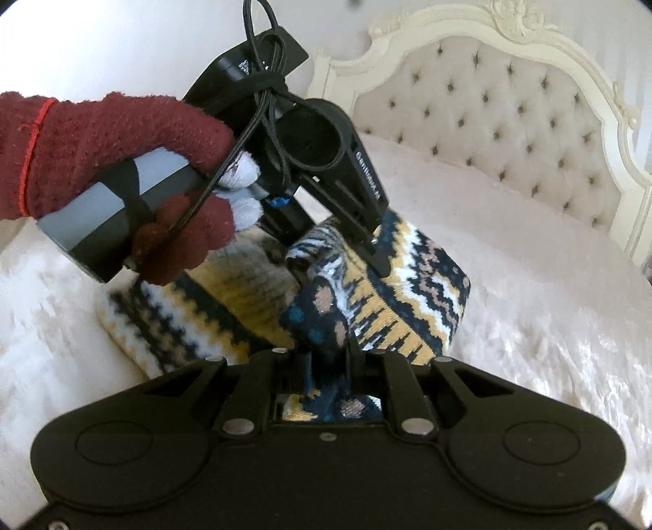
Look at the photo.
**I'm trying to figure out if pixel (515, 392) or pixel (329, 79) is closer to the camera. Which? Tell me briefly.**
Pixel (515, 392) is closer to the camera.

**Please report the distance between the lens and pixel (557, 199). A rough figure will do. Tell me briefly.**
Roughly 39 in from the viewpoint.

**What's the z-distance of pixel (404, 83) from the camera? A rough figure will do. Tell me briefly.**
Depth: 43 in.

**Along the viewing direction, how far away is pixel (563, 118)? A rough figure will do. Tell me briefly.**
I'd estimate 34 in.

